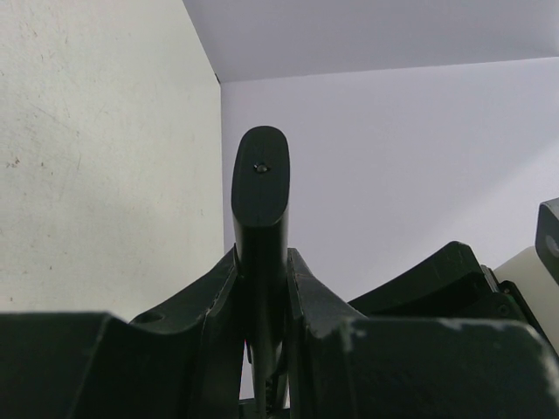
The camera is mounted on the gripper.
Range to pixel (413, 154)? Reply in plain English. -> Close to 89.6 cm.
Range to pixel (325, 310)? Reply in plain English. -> Close to 8.0 cm.
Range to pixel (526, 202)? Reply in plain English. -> Close to 86.5 cm.
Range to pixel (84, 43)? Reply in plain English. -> Close to 32.3 cm.
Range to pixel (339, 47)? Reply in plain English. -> Close to 85.4 cm.
